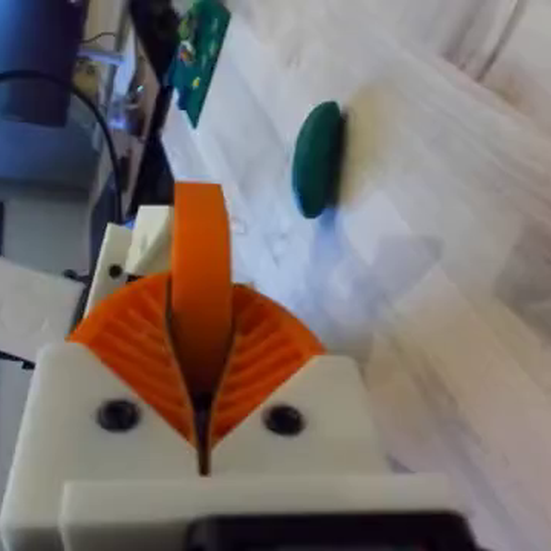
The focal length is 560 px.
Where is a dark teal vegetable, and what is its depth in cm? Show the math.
Pixel: (319, 153)
Edge pixels: (310, 218), (326, 101)
Size in pixels = sqrt((326 - 310)^2 + (218 - 101)^2) = 118 px
True size ≈ 9.3 cm
Depth = focal length * true size / size in pixels = 560 * 9.3 / 118 = 44.1 cm
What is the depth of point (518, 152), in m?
0.29
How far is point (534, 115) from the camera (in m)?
0.28
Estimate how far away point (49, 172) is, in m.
3.09
